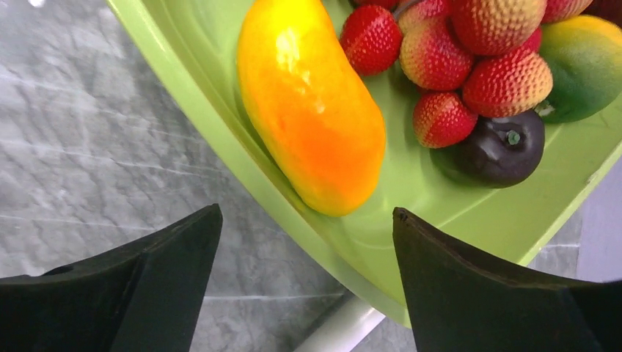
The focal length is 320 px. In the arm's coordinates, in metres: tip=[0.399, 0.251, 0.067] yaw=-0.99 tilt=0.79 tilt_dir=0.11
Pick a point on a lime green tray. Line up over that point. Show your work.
Lime green tray: at (184, 22)
Spot straight below the gripper: (304, 214)
Offset right in the image ≈ -0.045 m
Offset up in the image ≈ 0.090 m
Image right, in the arm's axes = (cos(yaw), sin(yaw)) = (cos(-0.99), sin(-0.99)) = (0.549, -0.836)
Image up, in the arm's axes = (-sin(yaw), cos(yaw)) = (0.836, 0.549)
Move = offset right * image right + offset up * image up = -0.045 * (0.549, -0.836) + 0.090 * (0.836, 0.549) = (0.051, 0.087) m
New position = tip + move = (0.399, 0.251) + (0.051, 0.087) = (0.450, 0.338) m
Length of the move = sqrt(0.051^2 + 0.087^2) = 0.101 m
Lined up already (within 0.02 m)? 0.101 >= 0.02, so no
